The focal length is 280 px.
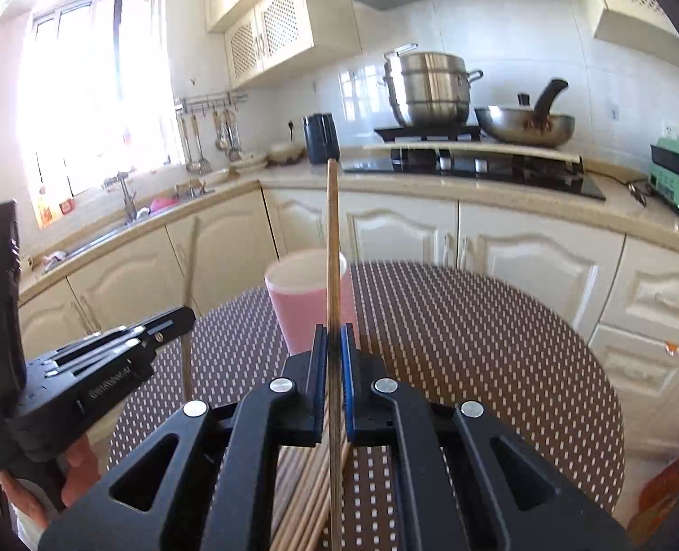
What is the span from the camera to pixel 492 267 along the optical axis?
585 millimetres

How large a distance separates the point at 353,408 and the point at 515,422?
0.699ft

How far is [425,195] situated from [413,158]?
0.887ft

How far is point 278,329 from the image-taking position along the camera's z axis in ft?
1.183

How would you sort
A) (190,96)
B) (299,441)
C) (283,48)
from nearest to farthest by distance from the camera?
(299,441) → (283,48) → (190,96)

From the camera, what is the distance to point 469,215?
1.863 feet

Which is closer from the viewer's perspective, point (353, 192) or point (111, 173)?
point (353, 192)

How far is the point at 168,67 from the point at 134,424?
1.702 metres

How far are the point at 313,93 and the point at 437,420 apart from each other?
66.64 inches

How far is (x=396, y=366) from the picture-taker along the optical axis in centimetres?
27.8

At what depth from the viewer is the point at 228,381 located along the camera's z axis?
0.286 metres

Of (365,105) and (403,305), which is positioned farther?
(365,105)

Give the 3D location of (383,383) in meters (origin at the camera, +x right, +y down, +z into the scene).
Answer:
(0.014, 0.034, 0.082)

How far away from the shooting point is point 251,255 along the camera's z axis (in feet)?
3.720

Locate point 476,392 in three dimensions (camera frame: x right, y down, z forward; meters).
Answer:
(0.133, 0.114, 0.229)

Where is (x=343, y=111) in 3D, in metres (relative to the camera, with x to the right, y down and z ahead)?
(0.028, -0.878, 1.307)

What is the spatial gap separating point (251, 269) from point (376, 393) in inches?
45.24

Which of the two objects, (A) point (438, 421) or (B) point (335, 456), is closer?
(A) point (438, 421)

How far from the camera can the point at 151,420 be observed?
9.09 inches

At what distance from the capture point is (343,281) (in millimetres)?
248

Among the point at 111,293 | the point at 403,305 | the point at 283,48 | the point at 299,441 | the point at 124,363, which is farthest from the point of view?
the point at 283,48

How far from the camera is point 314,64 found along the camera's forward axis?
3.727 feet

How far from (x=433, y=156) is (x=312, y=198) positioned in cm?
42.1
